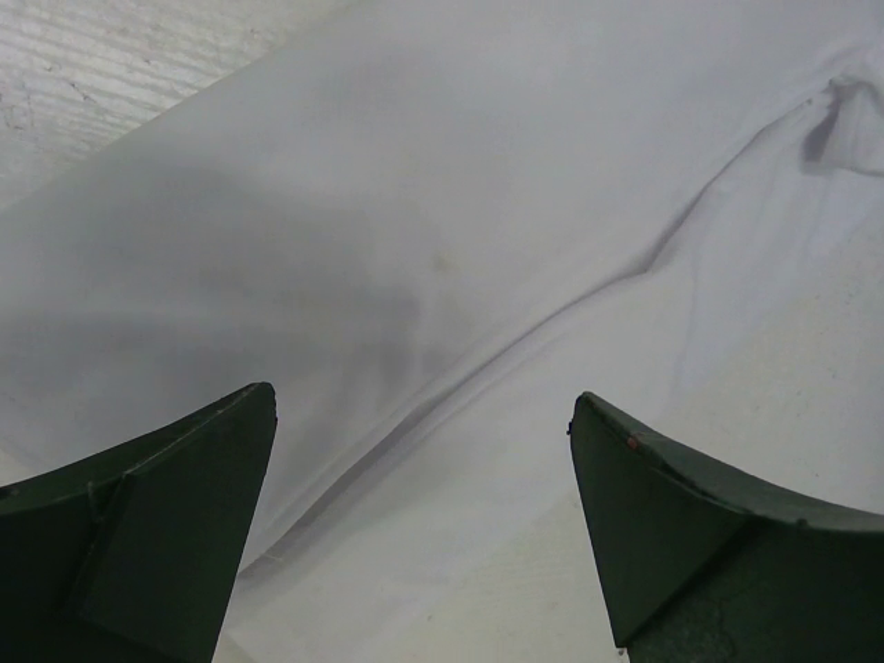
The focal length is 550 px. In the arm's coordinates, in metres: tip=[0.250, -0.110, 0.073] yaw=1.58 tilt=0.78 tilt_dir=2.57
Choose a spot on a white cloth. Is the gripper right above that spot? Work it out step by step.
White cloth: at (428, 224)
Spot straight below the gripper: (351, 347)
Error right in the picture: about 0.031 m
Error up in the picture: about 0.044 m
Picture right, in the arm's axes = (cos(yaw), sin(yaw)) = (cos(1.58), sin(1.58)) = (-0.009, 1.000)
Picture up, in the arm's axes = (-sin(yaw), cos(yaw)) = (-1.000, -0.009)
Move = error right * picture right + error up * picture up = 0.031 * (-0.009, 1.000) + 0.044 * (-1.000, -0.009) = (-0.044, 0.031) m
Target = tip + move = (0.250, -0.110) + (-0.044, 0.031) = (0.206, -0.079) m
Length of the move = sqrt((-0.044)^2 + 0.031^2) = 0.054 m
Lined up (within 0.02 m)? 0.054 >= 0.02, so no
